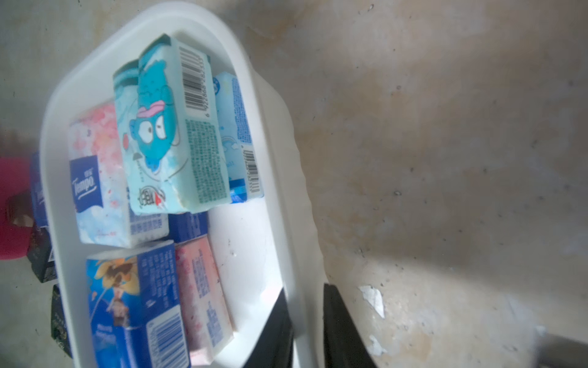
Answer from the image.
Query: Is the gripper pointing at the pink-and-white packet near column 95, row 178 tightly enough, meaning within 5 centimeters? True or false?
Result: False
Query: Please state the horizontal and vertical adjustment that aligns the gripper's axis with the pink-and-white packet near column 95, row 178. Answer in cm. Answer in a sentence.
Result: To center the pink-and-white packet near column 95, row 178 on the tool axis, the gripper moves 12.4 centimeters to the left and 3.4 centimeters up.
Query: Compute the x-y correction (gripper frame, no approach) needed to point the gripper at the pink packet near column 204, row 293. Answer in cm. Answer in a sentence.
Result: The sideways and vertical offset from the gripper's axis to the pink packet near column 204, row 293 is 6.9 centimeters to the left and 4.5 centimeters down.
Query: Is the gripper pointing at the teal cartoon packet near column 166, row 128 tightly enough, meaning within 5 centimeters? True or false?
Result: False
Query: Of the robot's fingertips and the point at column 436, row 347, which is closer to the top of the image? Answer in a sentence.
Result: The robot's fingertips are closer to the top edge than the point at column 436, row 347.
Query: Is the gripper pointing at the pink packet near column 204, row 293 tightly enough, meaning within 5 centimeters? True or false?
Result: False
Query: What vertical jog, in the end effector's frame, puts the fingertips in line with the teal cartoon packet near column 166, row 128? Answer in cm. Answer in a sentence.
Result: The TCP, moving up or down in the gripper's frame to center on the teal cartoon packet near column 166, row 128, needs to go 6.7 centimeters up.
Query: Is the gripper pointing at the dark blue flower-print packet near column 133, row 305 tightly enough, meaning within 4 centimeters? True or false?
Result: False
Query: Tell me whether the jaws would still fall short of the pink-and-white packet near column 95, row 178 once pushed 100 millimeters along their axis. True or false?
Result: False
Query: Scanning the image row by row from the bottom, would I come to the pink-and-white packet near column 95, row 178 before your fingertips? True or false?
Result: False.
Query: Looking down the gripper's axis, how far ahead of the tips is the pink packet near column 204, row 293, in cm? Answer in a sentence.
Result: The fingertips would draw level with the pink packet near column 204, row 293 after a forward move of 3.4 centimeters.
